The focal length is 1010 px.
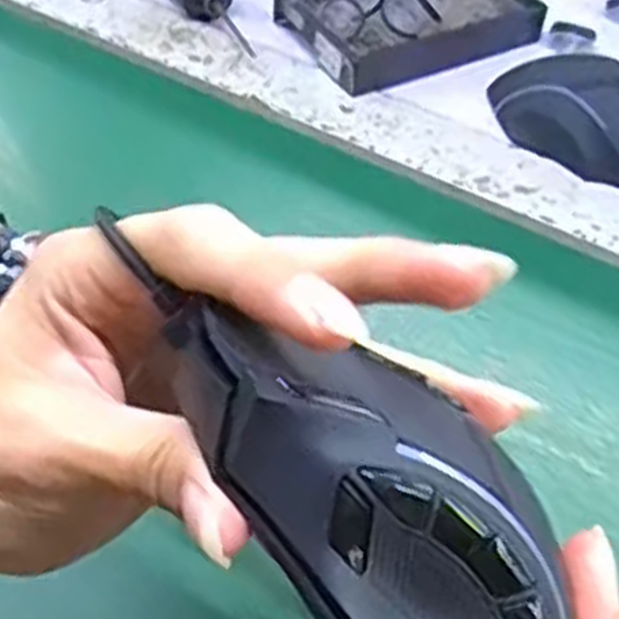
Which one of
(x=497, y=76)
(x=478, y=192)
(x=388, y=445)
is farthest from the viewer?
(x=497, y=76)

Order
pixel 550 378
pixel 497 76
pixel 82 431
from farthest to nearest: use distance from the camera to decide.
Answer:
1. pixel 497 76
2. pixel 550 378
3. pixel 82 431

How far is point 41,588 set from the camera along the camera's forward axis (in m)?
0.34

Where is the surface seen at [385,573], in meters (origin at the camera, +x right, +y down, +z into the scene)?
(0.014, 0.049, 0.184)

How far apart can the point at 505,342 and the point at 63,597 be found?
0.22 meters

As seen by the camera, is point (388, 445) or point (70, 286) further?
point (70, 286)

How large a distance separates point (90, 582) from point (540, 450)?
184 millimetres

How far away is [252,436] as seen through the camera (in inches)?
7.22

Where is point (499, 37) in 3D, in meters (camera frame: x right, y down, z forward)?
(0.110, -0.157, 0.601)

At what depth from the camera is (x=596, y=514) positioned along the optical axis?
39.3 centimetres

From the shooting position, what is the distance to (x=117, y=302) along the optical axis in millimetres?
223

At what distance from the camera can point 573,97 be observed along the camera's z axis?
1.733 feet

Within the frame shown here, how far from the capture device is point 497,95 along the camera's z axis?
0.57m

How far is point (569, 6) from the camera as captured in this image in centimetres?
66.3

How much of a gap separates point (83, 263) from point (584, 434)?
10.18 inches

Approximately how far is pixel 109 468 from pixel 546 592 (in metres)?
0.09

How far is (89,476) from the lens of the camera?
20.9 cm

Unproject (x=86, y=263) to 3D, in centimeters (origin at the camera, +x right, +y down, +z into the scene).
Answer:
(-4.9, -1.0, 22.3)

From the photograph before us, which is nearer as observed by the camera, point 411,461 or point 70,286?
point 411,461

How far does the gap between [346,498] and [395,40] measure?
0.44 m

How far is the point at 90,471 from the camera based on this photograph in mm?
208

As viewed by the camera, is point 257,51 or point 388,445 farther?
point 257,51
